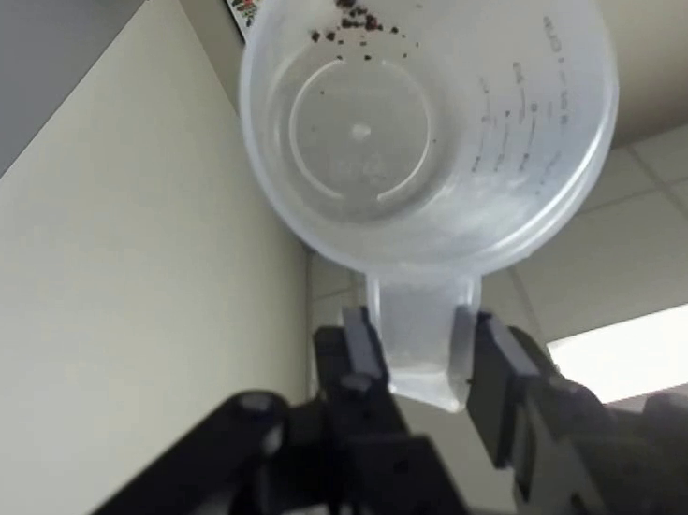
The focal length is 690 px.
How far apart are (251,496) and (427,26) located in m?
0.130

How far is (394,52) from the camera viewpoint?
0.626 feet

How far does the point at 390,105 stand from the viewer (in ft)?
0.643

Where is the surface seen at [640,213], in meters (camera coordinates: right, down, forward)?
(1.372, -0.203, 3.327)

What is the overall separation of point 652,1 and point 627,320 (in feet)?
4.580

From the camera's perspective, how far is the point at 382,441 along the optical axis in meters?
0.104

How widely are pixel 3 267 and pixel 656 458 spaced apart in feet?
3.492

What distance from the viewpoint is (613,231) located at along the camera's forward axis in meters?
3.309

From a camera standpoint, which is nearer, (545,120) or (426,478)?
(426,478)

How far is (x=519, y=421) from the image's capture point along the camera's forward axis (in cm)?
12.7

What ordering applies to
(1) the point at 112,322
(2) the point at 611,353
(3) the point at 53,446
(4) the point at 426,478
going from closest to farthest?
(4) the point at 426,478 → (3) the point at 53,446 → (1) the point at 112,322 → (2) the point at 611,353

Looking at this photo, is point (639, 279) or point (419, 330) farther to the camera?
point (639, 279)

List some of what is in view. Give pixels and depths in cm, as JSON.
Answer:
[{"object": "handle", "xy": [424, 316], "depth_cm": 17.1}]

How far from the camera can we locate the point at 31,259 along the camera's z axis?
1083mm

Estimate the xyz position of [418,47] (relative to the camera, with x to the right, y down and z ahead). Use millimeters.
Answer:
(20, -57, 189)

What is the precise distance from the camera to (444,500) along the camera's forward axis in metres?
0.092

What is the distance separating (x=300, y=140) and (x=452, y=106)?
4.3 centimetres

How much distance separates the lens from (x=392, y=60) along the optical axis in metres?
0.192
